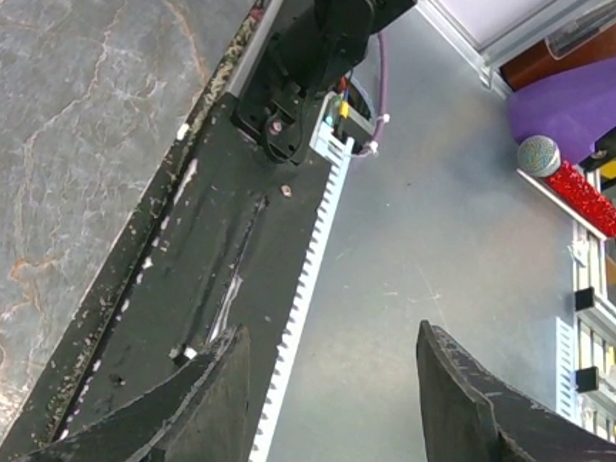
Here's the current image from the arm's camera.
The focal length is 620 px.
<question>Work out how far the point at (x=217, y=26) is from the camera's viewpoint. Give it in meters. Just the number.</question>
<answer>0.530</answer>
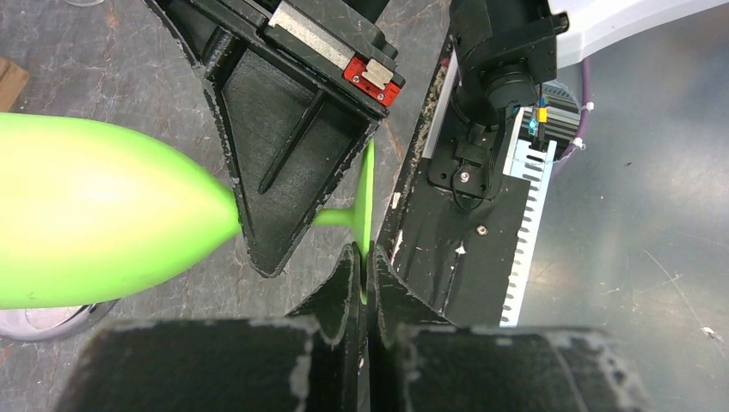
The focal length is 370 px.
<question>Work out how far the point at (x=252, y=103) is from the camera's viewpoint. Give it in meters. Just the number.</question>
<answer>0.141</answer>
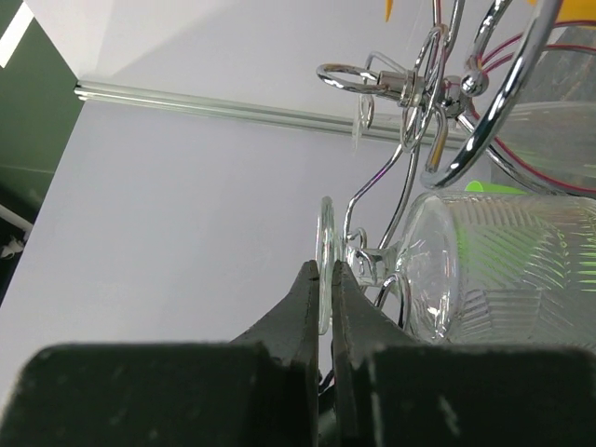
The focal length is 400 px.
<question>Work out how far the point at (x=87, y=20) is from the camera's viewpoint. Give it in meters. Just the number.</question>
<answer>0.781</answer>
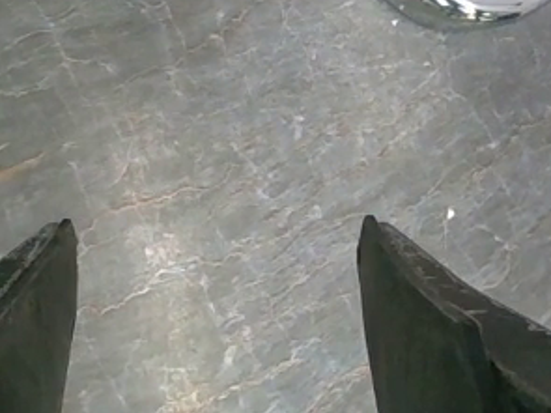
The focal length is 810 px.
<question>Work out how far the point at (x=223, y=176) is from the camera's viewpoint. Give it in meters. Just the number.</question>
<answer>0.339</answer>
